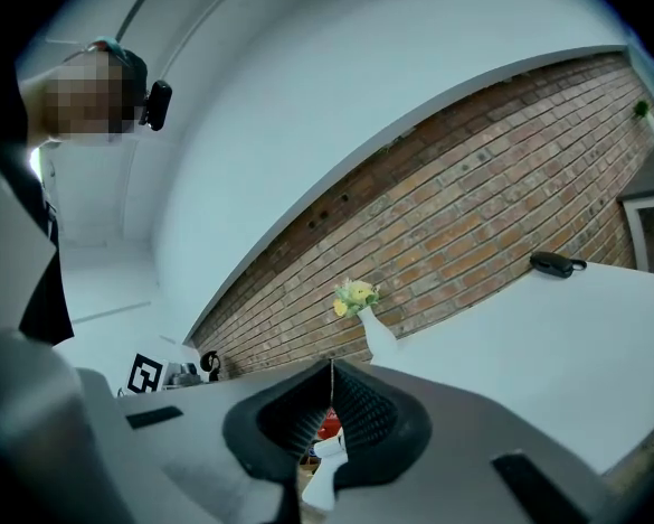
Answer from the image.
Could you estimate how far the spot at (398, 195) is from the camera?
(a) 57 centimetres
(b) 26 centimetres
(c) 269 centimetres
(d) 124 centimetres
a
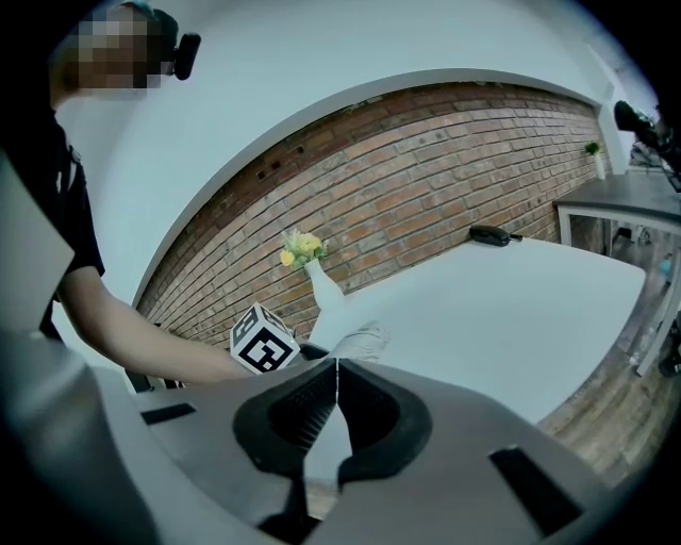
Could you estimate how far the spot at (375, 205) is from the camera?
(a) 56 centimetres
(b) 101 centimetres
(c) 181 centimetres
a
